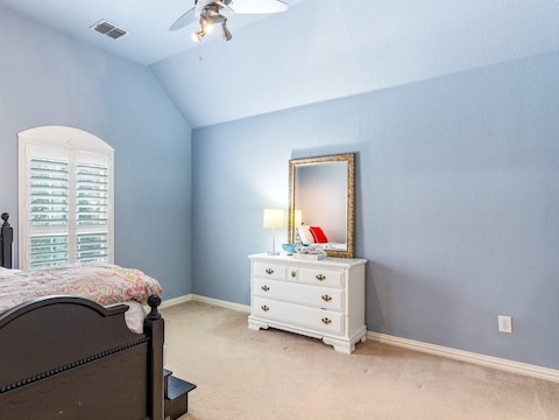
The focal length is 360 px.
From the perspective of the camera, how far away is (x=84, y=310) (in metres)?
1.57

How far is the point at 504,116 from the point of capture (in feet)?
10.3

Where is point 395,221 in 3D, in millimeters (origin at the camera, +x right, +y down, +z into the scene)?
(1097, 106, 3604)

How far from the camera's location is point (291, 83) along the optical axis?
3.92 meters

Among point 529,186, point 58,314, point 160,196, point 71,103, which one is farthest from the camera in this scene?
point 160,196

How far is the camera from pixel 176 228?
4815mm

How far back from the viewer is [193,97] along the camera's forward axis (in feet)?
15.0

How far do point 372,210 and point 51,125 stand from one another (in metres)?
3.33

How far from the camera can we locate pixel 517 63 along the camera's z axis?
3.09m

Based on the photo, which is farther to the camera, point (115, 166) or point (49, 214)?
point (115, 166)

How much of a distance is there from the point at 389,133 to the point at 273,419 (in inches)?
106

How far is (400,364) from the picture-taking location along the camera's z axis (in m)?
3.13

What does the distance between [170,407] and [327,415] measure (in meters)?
0.98

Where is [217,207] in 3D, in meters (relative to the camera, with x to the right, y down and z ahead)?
(-0.85, -0.04, 4.84)

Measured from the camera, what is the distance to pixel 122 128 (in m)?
4.13

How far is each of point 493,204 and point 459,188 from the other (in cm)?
28

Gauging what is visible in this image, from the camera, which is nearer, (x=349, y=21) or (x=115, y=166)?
(x=349, y=21)

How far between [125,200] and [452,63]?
360 cm

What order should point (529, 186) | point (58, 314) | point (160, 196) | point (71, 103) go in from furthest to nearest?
point (160, 196), point (71, 103), point (529, 186), point (58, 314)

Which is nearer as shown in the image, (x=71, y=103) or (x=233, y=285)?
(x=71, y=103)

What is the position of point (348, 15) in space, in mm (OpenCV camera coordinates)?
(580, -1652, 3162)

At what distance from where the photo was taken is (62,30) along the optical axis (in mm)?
3498

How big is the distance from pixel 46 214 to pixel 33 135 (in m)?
0.77
